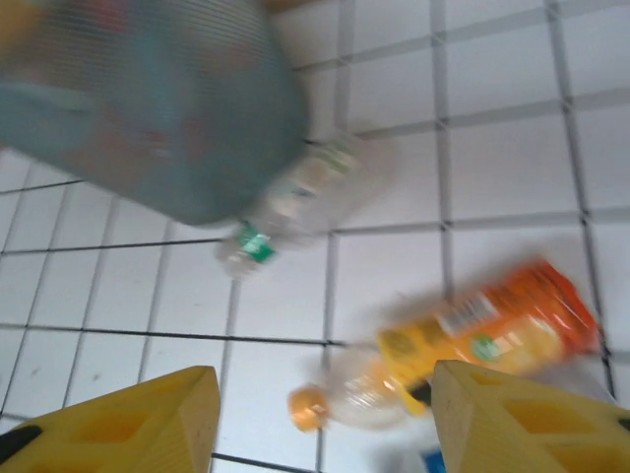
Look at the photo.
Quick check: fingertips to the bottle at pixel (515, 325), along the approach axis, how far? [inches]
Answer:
About 4.6 in.
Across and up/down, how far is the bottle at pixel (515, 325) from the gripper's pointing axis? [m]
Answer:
Right by 0.117 m, then down by 0.076 m.
